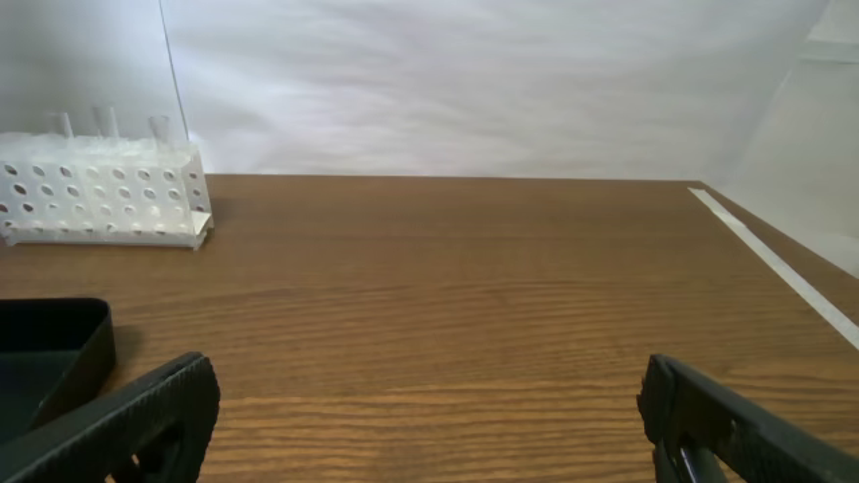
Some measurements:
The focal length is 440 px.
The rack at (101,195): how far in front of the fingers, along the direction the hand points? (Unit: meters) 0.274 m.
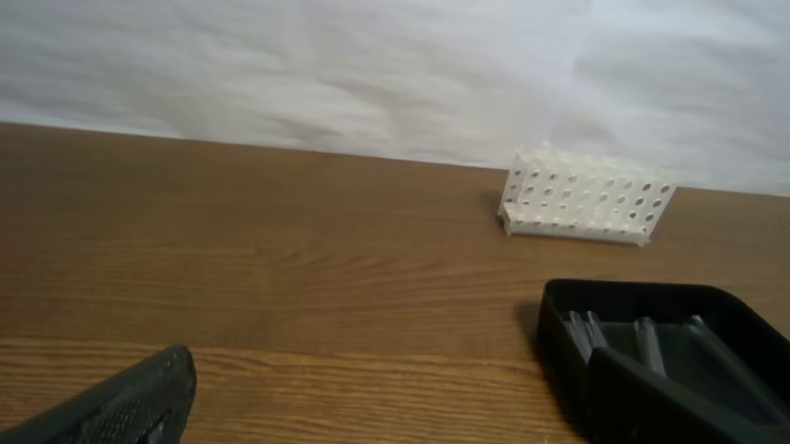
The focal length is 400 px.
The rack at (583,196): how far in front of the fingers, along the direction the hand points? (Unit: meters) 0.365 m.
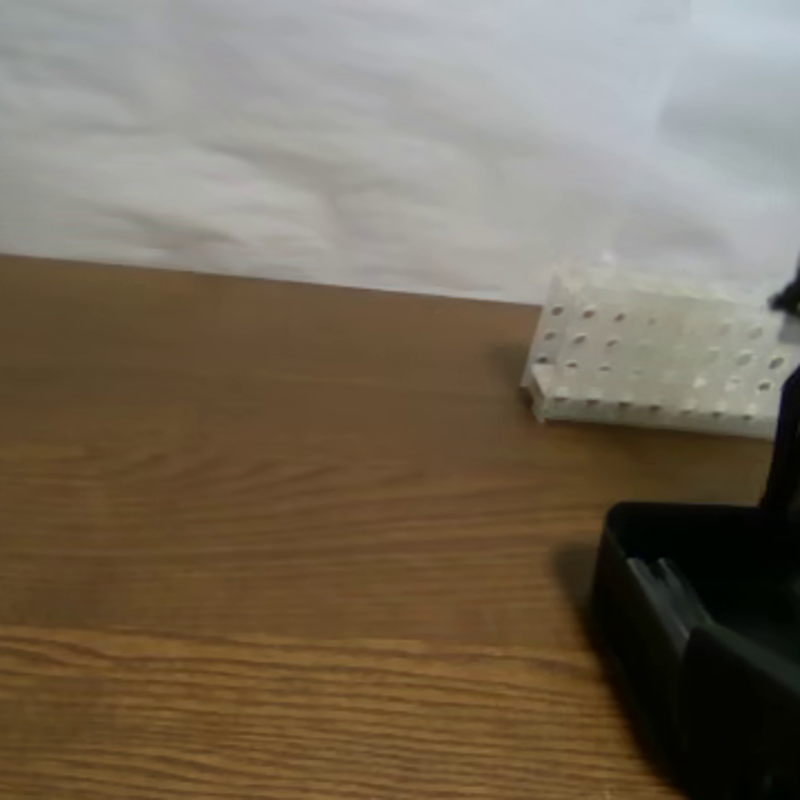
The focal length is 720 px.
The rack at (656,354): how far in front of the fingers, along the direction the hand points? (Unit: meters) 0.364 m.
